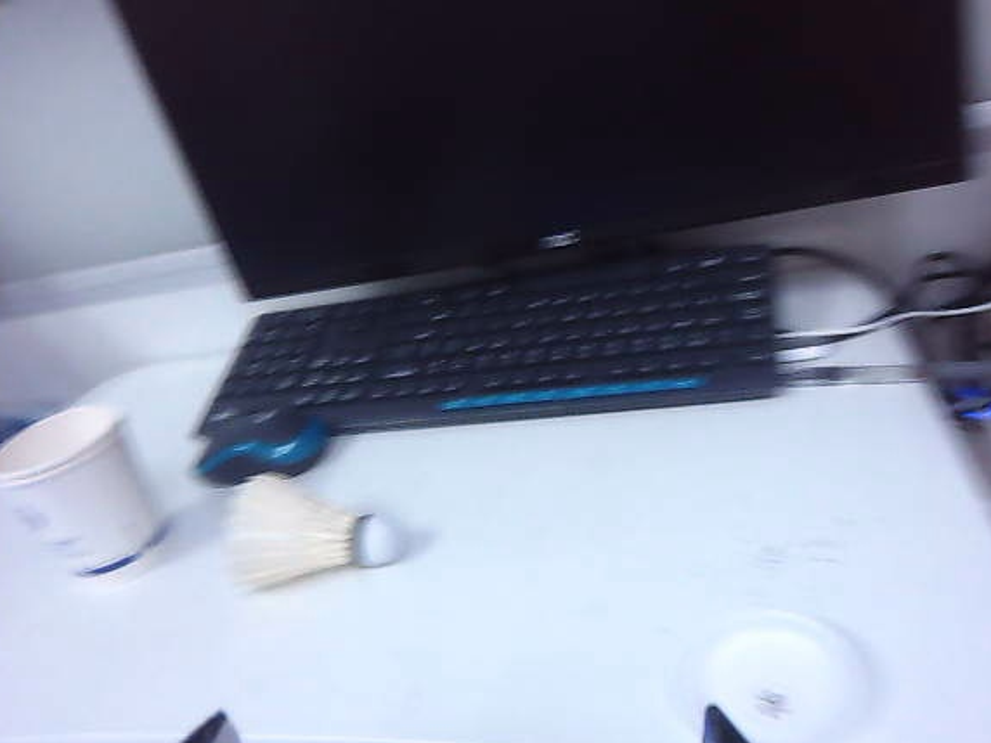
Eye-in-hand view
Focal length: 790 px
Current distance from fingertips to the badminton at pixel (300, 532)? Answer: 13.5 inches.
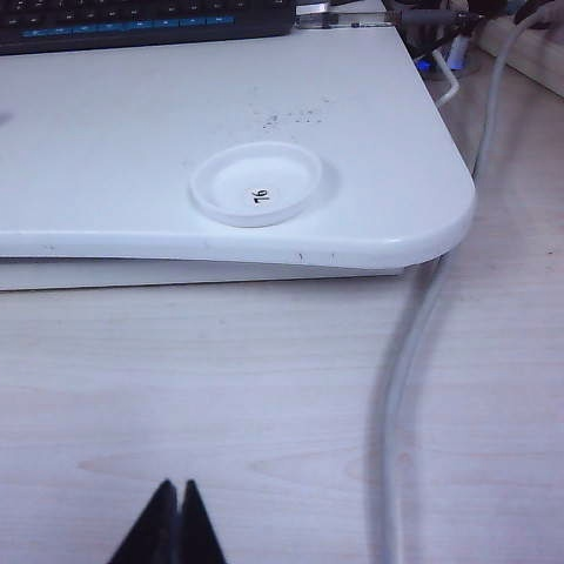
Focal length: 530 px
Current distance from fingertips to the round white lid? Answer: 8.0 inches.
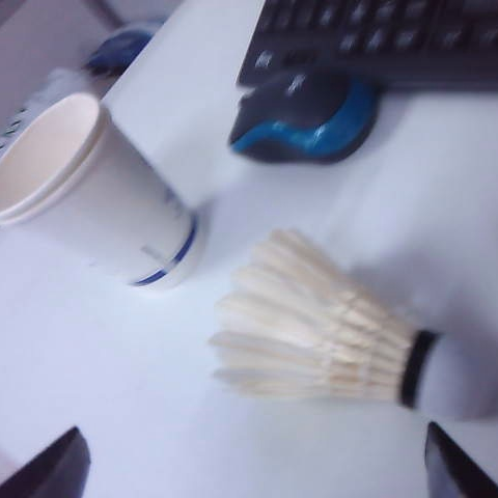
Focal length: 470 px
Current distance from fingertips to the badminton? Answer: 2.4 inches.
